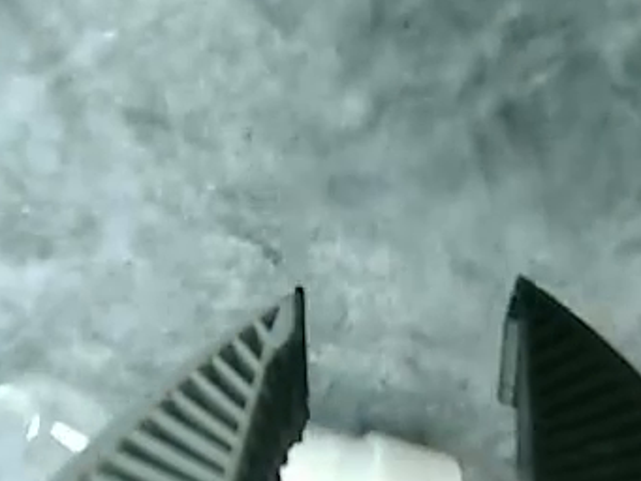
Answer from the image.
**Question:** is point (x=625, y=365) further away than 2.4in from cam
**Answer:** yes

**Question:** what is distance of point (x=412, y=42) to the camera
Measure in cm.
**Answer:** That's 12.1cm.

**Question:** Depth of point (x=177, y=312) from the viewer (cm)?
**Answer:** It's 14.9cm away.

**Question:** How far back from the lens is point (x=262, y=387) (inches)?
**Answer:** The camera is 4.3in from point (x=262, y=387).

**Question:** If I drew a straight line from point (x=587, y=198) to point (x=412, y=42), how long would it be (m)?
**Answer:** Straight line: 0.038m.

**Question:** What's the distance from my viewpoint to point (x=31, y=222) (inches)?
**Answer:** The depth is 5.6in.

